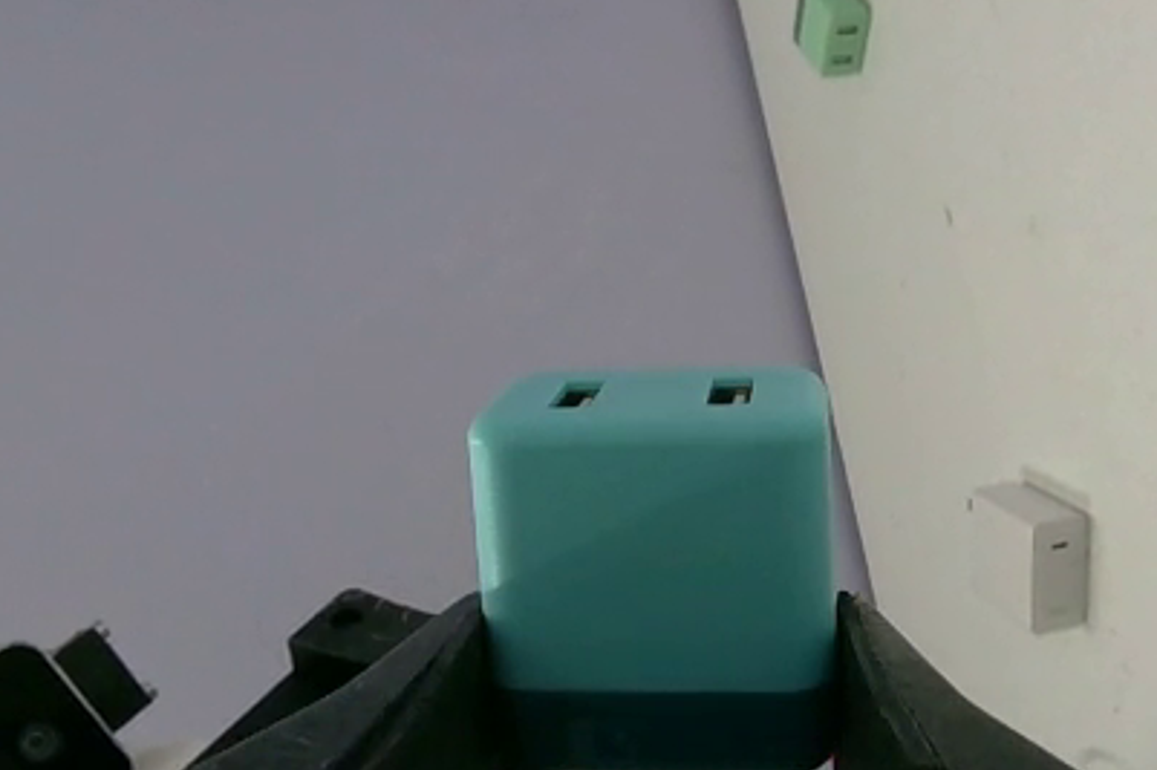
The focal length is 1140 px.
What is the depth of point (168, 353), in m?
0.711
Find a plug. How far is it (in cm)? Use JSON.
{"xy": [650, 543], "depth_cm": 12.4}
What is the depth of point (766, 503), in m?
0.122
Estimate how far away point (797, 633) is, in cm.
12.6
